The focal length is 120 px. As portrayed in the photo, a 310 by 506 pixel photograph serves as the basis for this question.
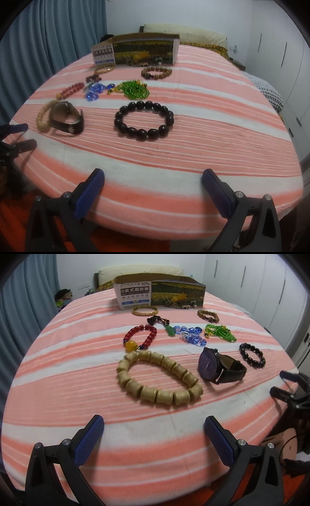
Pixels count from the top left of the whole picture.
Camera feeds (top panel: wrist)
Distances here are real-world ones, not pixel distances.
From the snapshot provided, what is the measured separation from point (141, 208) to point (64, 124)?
0.474 ft

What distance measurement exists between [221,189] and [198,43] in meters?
2.528

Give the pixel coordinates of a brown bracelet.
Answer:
(157, 72)

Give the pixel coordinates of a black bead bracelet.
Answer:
(144, 120)

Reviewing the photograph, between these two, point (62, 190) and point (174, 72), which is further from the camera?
point (174, 72)

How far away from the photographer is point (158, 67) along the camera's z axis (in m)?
0.279

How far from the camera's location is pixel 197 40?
1.619 metres

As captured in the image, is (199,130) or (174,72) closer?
(199,130)

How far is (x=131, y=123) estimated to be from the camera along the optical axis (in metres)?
0.160

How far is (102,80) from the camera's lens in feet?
0.856

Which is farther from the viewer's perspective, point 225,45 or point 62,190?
point 225,45

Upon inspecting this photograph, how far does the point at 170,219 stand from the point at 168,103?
0.532 feet

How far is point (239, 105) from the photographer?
190mm

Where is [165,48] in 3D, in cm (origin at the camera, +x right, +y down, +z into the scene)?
(3.7, -24.8, 27.7)

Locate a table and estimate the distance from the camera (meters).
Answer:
(233, 126), 0.154 meters

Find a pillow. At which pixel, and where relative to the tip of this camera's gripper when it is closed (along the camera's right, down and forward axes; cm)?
[186, 35], offset (63.0, -190.5, 146.5)

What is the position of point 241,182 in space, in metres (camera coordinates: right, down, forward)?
(0.101, 0.055, 0.100)

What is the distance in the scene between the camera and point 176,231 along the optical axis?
7.7 centimetres

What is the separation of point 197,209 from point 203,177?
3.3 centimetres

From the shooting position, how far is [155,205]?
0.094m

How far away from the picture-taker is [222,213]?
6.2cm

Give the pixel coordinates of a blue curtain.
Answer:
[48,38]
